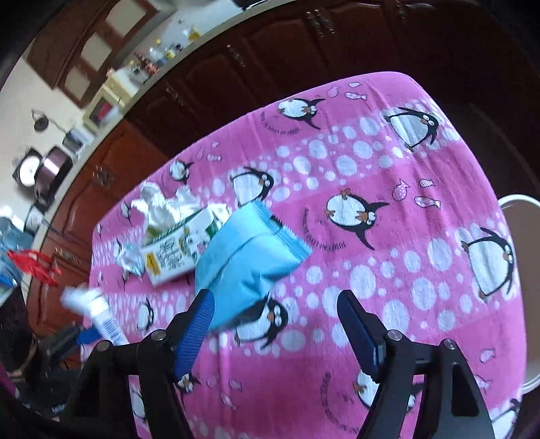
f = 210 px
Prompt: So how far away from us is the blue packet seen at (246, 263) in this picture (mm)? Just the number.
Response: 145

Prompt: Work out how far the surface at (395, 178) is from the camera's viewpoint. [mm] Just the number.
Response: 151

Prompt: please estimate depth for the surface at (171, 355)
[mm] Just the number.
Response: 64

